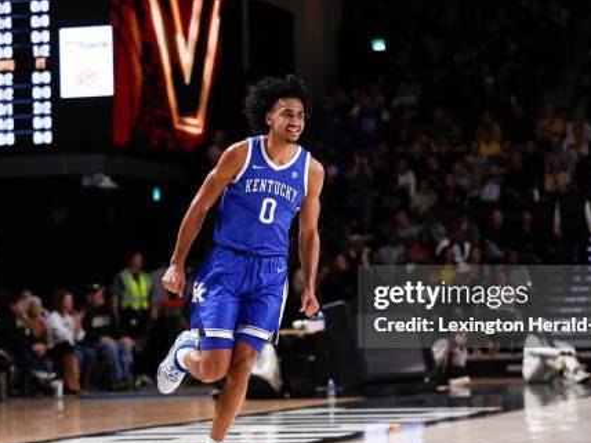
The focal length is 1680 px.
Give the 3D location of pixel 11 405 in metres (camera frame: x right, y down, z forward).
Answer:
(-3.05, 1.98, 18.05)

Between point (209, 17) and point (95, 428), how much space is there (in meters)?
11.0

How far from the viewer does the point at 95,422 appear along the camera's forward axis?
14.1m

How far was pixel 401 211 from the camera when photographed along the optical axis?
2309cm

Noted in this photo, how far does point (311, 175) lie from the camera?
27.2ft

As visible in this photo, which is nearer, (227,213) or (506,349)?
(227,213)

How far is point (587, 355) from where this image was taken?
20.8 m

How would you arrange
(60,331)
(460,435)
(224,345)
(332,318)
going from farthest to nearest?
(60,331) → (332,318) → (460,435) → (224,345)

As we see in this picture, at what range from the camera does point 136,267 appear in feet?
69.7

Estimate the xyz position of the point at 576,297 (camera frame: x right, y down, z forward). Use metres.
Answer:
(3.47, 0.94, 20.77)

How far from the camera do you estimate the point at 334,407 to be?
15216 millimetres

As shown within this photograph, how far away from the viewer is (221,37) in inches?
937

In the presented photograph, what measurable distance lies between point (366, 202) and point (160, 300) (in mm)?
3801

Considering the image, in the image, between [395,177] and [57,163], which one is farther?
[395,177]

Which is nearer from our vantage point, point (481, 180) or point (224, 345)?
point (224, 345)

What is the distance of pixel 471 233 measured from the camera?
2186cm

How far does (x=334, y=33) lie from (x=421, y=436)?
18.7 meters

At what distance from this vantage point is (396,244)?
2245 cm

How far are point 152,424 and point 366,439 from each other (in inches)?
123

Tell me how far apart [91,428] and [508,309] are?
836 cm

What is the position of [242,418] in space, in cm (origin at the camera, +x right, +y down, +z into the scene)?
(-44, 164, 1394)

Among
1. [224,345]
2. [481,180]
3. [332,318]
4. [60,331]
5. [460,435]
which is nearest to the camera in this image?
[224,345]

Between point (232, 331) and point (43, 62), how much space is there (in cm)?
1118
